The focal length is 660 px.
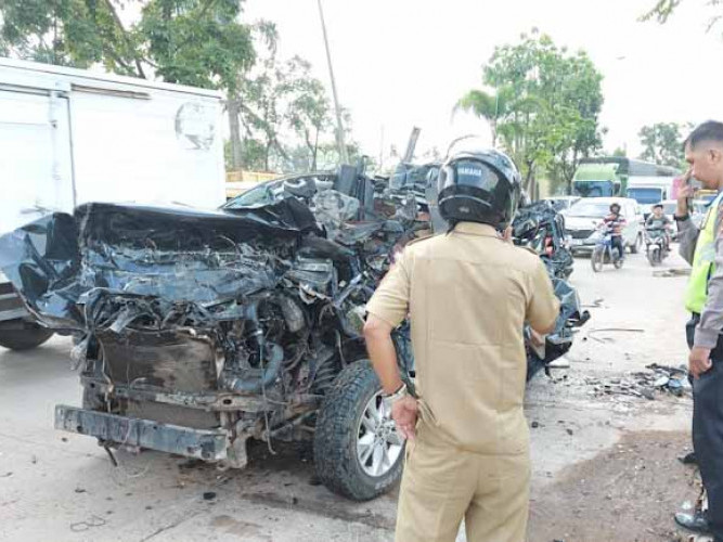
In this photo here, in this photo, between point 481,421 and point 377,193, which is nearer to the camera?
point 481,421

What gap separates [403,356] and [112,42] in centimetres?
1235

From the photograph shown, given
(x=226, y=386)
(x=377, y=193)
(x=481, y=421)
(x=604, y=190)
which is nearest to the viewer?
(x=481, y=421)

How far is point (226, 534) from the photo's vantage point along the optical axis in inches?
137

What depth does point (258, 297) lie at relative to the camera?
3.51 m

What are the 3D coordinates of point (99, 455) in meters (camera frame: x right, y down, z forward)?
(-1.80, 1.27, 4.55)

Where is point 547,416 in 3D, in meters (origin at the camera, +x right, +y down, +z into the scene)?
(1.49, 1.17, 5.32)

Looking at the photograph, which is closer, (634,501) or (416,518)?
(416,518)

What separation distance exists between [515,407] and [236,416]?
1.85 meters

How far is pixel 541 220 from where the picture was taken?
242 inches

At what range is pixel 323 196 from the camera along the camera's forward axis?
4.23 meters

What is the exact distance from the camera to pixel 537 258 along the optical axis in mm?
2140

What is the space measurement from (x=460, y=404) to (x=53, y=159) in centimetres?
651

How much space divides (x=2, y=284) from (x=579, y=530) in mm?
5849

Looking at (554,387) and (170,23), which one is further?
(170,23)

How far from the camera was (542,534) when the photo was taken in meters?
3.43

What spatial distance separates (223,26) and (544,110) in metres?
16.9

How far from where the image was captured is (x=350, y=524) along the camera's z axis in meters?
3.55

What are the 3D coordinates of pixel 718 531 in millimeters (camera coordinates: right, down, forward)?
(1661, 1214, 3088)

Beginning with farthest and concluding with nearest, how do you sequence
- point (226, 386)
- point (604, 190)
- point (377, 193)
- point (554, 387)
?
point (604, 190)
point (554, 387)
point (377, 193)
point (226, 386)

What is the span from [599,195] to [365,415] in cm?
3130

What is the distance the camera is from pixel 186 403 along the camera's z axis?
3.53 metres

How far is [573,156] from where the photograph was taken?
41957mm
